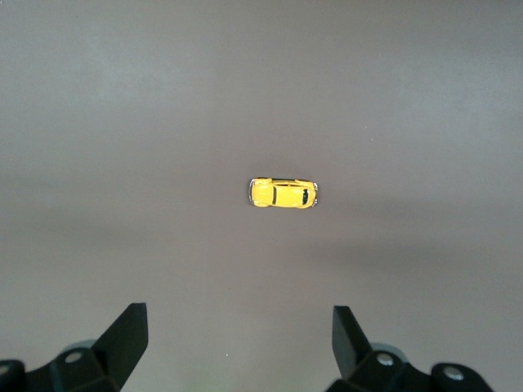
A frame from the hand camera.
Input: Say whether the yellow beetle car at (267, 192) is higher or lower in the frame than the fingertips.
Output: higher
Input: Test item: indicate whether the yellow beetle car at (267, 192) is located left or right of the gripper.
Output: right
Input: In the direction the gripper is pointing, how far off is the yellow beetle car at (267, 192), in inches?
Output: 13.8 in
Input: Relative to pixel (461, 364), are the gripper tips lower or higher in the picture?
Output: higher
